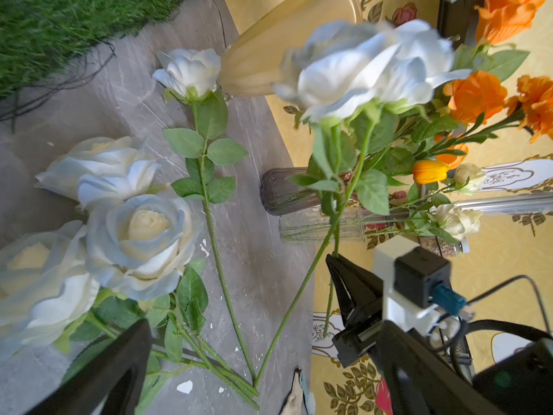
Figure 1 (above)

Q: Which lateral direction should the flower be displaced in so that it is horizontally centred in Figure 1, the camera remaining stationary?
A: right
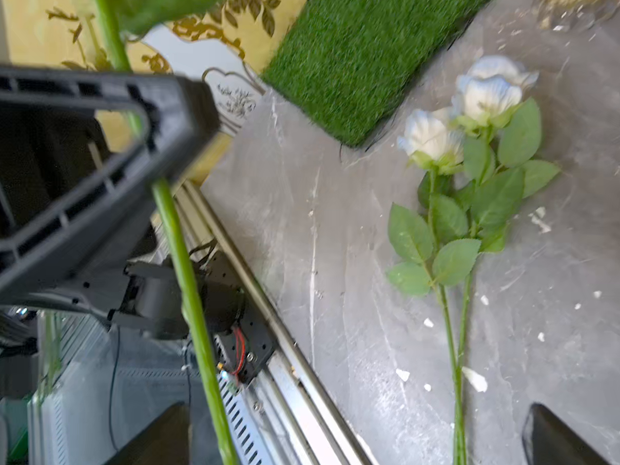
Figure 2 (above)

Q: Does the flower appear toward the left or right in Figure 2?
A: right
